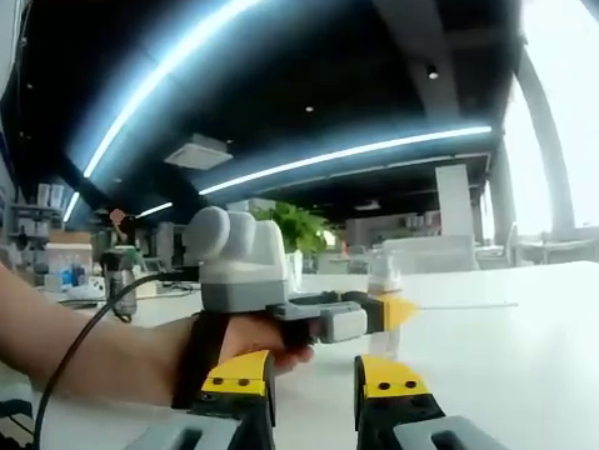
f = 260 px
Q: How far do you reckon the spot at pixel (340, 368) is from the spot at pixel (360, 144) (meters)?
A: 4.12 m.
Q: What's the depth to the spot at pixel (367, 116) (meters)?
A: 3.32 m.
Q: What's the z-distance of the spot at pixel (340, 368) from the camera (meters)?
A: 0.25 m.
